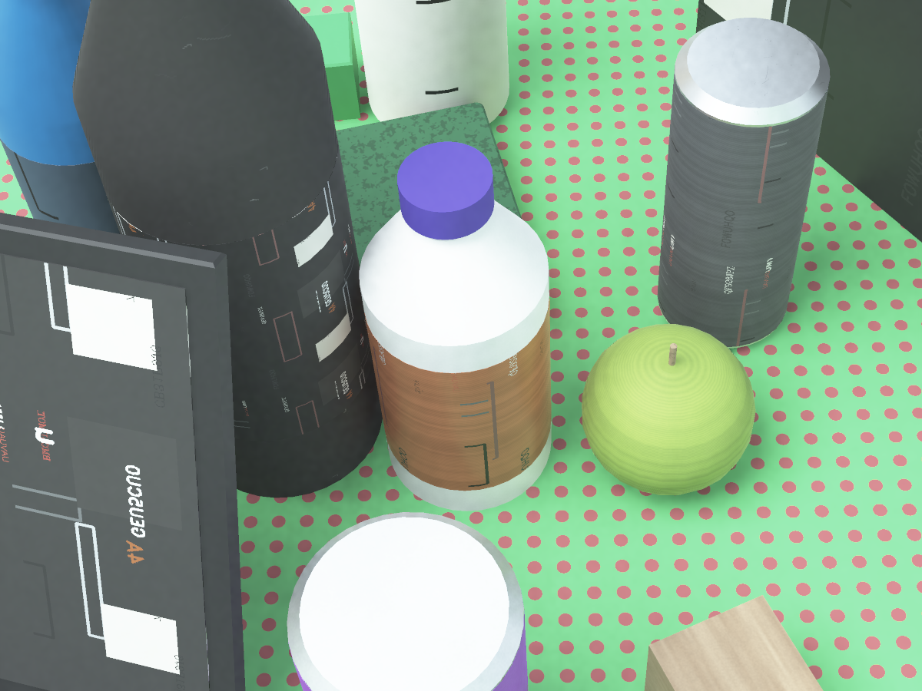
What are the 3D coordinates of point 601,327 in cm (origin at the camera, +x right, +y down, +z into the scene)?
(5.8, -0.7, 62.6)

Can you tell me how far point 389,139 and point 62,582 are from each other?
25.5 cm

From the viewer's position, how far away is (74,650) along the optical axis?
507mm

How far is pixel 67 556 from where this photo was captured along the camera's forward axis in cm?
48.4

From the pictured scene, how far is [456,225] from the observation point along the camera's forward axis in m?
0.472

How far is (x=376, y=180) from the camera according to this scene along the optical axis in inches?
25.35

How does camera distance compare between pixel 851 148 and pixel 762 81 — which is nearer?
pixel 762 81

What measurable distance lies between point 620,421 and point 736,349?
0.096m

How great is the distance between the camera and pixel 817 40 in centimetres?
63.4

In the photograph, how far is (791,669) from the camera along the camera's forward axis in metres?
0.487

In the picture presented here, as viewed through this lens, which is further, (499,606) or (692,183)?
(692,183)

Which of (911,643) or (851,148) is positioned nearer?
(911,643)

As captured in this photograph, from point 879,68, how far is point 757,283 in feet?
0.350

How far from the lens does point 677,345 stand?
547mm

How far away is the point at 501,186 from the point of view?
2.094ft

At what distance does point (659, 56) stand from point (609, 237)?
0.378ft

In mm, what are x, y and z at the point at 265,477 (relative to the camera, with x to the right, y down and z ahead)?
(-74, 50, 575)
